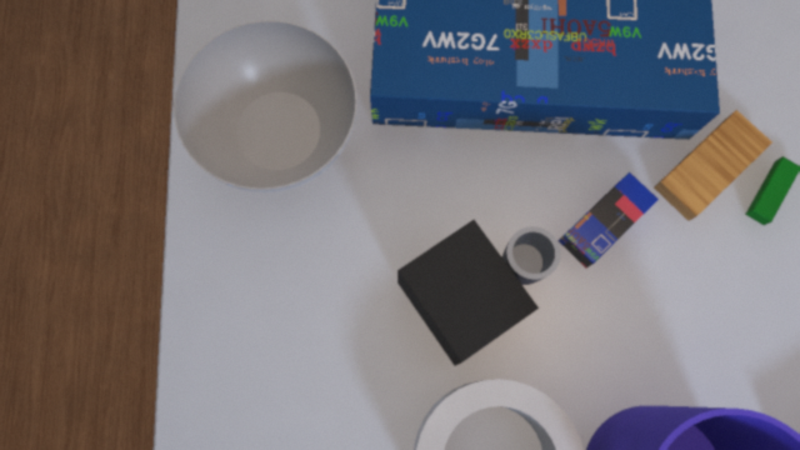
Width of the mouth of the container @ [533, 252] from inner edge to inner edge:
3.0 centimetres
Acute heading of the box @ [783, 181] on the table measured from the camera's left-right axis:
56 degrees
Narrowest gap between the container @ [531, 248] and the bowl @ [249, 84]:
13.5 centimetres
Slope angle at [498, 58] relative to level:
0 degrees
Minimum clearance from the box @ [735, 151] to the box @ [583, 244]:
1.3 centimetres
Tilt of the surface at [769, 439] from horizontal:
90 degrees
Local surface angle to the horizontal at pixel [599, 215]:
0 degrees
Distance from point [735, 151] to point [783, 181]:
4.3 centimetres
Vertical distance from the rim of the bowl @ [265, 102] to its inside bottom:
5.3 centimetres
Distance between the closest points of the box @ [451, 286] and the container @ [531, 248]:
0.6 centimetres
